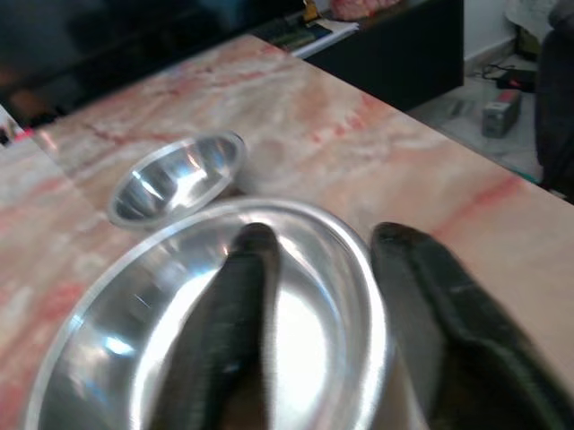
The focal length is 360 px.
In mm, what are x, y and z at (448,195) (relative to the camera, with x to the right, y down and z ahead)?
(107, -10, 237)

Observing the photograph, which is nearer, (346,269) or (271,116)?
(346,269)

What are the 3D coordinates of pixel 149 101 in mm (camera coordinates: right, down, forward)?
(-250, -199, 657)

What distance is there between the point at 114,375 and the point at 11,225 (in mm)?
360

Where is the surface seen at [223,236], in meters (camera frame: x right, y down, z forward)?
(-0.037, 0.015, 0.212)

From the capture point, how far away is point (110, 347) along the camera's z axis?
0.632 feet

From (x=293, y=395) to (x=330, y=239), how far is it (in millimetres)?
74

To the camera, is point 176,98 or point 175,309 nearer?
point 175,309

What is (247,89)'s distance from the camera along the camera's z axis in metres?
0.523

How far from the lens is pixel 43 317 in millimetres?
280

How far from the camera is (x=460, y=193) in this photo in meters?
0.235

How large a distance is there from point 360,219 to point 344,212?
1.4 cm

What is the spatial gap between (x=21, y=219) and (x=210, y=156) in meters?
0.295

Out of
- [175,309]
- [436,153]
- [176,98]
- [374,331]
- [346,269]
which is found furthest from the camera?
[176,98]

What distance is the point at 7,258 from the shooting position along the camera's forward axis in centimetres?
37.6

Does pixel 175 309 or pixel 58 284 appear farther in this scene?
pixel 58 284

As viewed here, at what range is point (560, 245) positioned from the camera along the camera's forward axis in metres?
0.185

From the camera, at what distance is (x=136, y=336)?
202 mm

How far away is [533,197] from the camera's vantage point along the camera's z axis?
214 millimetres

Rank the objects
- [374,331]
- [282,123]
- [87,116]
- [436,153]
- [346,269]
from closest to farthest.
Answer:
1. [374,331]
2. [346,269]
3. [436,153]
4. [282,123]
5. [87,116]

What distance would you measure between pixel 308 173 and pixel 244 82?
1.005 feet

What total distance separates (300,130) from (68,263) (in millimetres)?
252

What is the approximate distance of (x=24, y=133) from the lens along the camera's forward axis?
1.237m
